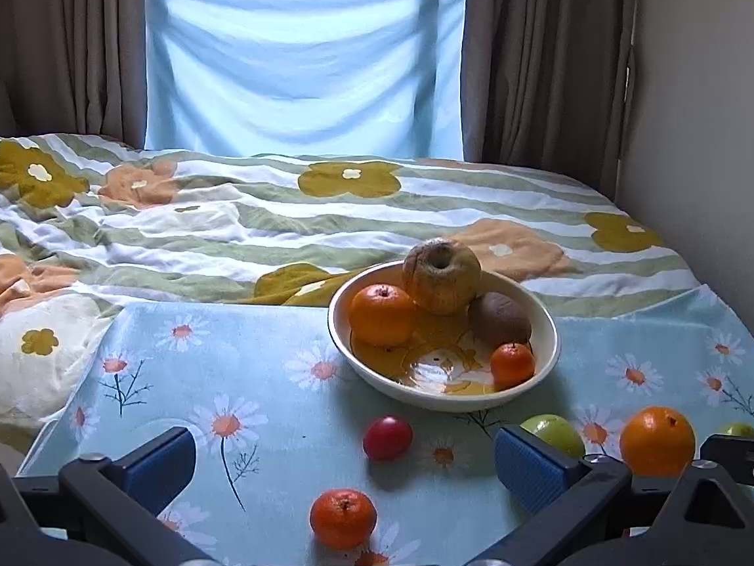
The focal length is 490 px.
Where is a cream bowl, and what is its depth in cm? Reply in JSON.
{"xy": [546, 355], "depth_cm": 37.6}
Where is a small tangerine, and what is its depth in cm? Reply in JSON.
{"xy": [343, 519], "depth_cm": 26.0}
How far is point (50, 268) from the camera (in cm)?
89.8
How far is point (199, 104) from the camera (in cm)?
154.7
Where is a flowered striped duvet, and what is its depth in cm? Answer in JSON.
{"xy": [222, 220], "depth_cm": 104.2}
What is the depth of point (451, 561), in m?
0.262
